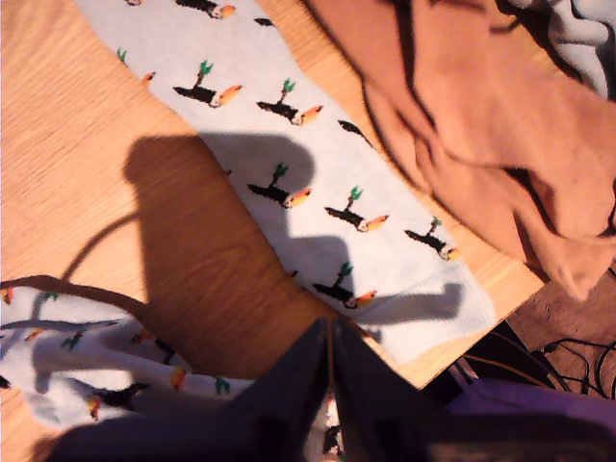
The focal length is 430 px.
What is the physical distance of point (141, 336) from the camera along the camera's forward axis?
0.632ft

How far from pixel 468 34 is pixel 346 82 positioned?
69 millimetres

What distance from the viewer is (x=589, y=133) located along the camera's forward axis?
257 mm

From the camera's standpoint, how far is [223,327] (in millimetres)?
221

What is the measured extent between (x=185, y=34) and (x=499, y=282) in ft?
0.68

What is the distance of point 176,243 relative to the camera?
223 millimetres

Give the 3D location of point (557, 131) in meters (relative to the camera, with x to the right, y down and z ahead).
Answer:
(0.140, -0.060, 0.252)

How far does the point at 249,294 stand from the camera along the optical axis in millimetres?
225

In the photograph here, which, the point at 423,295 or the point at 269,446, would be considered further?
the point at 423,295

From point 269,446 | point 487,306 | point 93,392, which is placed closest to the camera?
point 269,446

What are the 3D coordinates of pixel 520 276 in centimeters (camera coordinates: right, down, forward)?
(11.5, 2.3, 24.4)

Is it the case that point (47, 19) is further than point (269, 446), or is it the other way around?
point (47, 19)

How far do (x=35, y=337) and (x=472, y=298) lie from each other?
0.19 meters

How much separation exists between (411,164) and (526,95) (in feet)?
0.24

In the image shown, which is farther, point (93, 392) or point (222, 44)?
point (222, 44)

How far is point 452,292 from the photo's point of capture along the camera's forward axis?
0.710 ft

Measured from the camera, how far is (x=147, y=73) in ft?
0.70

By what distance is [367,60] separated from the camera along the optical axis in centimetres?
24.5

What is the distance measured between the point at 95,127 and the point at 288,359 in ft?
0.60

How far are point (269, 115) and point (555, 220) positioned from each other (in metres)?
0.17

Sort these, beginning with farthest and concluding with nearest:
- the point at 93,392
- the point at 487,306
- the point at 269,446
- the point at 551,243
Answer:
the point at 551,243 > the point at 487,306 > the point at 93,392 > the point at 269,446

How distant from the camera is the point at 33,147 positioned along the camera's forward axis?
8.65 inches

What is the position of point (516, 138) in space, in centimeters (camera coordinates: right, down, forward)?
(10.8, -5.3, 23.4)
